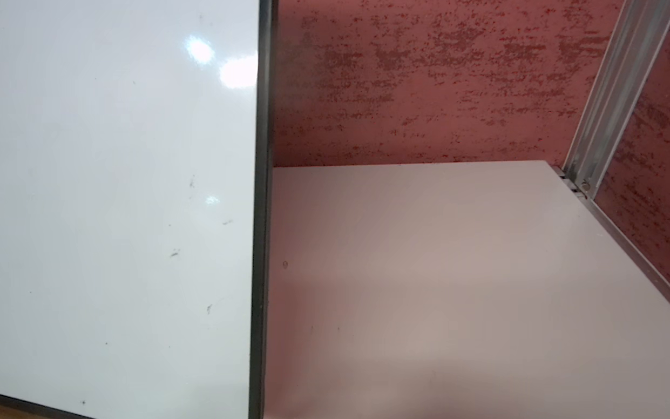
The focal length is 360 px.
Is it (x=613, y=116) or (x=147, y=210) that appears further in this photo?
(x=613, y=116)

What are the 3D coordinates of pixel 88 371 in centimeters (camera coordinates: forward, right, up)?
(16.4, -11.6, -7.2)

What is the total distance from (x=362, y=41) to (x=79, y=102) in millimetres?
316

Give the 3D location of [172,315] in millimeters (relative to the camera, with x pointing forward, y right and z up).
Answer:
(152, -70, -42)

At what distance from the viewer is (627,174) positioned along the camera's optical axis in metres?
0.419

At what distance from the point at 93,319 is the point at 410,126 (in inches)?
15.15

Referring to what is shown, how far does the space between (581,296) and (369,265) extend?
0.563 feet

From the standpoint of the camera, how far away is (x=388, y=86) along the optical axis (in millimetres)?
431

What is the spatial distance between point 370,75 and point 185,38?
0.312 meters

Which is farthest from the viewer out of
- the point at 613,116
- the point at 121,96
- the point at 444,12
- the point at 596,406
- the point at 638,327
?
the point at 613,116

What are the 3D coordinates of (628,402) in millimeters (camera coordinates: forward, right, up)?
(221, 183, -113)

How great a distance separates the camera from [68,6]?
5.75 inches

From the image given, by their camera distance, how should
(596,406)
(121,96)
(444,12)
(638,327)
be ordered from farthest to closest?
1. (444,12)
2. (638,327)
3. (596,406)
4. (121,96)

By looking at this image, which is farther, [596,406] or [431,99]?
[431,99]

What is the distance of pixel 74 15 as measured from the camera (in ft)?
0.479

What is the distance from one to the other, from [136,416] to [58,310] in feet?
0.192

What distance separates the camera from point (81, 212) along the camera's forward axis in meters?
0.155

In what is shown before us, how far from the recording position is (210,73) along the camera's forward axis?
13.8 cm

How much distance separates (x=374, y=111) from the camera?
44.6cm

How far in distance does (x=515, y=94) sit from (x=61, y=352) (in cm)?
47.6

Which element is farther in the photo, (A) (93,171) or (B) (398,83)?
(B) (398,83)

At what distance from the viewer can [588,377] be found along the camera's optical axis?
0.773 feet

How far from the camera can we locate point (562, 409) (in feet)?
0.717
